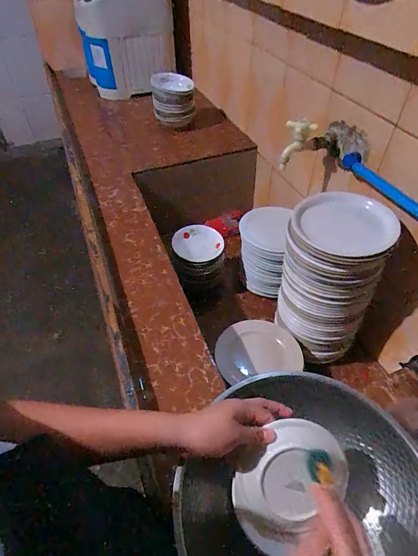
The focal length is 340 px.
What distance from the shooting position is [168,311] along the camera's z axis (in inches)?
27.55

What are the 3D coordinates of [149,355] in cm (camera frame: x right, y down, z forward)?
(-11.0, 14.5, 62.9)

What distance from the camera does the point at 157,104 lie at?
1193 millimetres

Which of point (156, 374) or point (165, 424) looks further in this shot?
point (156, 374)

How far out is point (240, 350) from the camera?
2.561 ft

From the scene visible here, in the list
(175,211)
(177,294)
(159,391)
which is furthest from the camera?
(175,211)

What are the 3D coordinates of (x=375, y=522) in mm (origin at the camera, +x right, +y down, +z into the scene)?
(218, 321, 443)

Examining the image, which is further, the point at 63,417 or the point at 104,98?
the point at 104,98

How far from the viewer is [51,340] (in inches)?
21.33

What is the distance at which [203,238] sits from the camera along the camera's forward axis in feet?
3.225

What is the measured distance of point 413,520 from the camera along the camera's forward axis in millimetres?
416

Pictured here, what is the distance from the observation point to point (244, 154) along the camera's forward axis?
1.209m

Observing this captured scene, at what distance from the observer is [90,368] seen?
21.56 inches

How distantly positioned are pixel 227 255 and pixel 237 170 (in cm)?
32.3

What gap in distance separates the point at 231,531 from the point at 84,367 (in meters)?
0.312

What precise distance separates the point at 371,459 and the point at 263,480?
0.578 feet

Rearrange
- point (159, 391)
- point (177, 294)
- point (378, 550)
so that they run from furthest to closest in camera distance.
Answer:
1. point (177, 294)
2. point (159, 391)
3. point (378, 550)

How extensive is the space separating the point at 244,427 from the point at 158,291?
1.310 ft

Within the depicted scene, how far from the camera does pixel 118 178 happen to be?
43.46 inches

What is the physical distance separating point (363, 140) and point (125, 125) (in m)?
0.903

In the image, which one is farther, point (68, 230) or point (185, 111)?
point (185, 111)

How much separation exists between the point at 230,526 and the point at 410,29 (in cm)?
74.5

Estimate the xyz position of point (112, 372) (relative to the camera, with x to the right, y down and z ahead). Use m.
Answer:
(-0.157, 0.153, 0.551)
